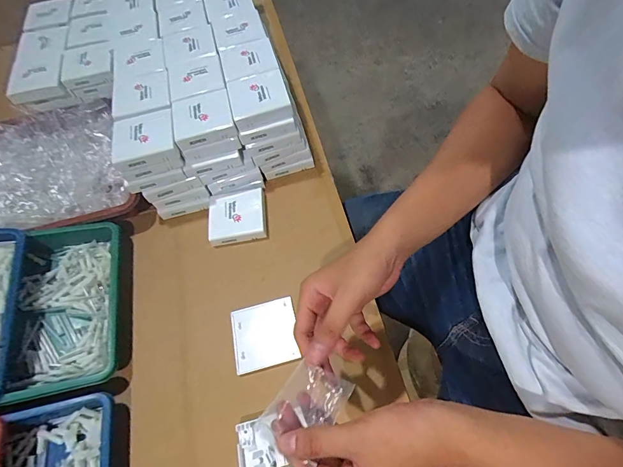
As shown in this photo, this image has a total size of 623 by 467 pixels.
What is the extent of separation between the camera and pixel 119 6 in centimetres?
67.9

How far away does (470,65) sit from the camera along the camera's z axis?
5.824 ft

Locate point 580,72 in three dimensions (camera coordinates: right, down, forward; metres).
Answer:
(0.177, -0.106, 0.222)

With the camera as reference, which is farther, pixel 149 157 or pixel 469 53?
pixel 469 53

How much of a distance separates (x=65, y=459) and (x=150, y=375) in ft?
0.382

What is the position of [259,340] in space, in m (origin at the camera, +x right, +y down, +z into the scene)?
(-0.068, 0.144, 0.487)

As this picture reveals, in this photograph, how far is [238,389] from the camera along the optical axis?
473 millimetres

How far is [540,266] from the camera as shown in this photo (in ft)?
0.932

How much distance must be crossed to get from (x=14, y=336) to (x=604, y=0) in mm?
695

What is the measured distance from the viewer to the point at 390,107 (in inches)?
67.23

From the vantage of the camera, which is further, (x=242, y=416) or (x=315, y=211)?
(x=315, y=211)

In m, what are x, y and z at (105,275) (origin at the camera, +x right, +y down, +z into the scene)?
(-0.298, 0.062, 0.550)

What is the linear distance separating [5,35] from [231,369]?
909 mm

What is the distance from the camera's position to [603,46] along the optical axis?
8.20 inches

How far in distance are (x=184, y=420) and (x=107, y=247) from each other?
29.5cm

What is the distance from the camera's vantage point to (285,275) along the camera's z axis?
53.7 centimetres

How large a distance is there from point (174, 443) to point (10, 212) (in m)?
0.425

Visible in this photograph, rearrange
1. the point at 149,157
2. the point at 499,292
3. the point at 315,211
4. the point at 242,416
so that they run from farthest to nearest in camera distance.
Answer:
the point at 315,211
the point at 149,157
the point at 242,416
the point at 499,292

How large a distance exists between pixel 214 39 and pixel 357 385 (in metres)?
0.580

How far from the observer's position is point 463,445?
0.258m

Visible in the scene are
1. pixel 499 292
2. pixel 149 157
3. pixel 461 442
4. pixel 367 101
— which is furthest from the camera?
pixel 367 101

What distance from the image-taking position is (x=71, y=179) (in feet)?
2.043

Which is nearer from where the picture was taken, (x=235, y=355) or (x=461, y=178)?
(x=461, y=178)
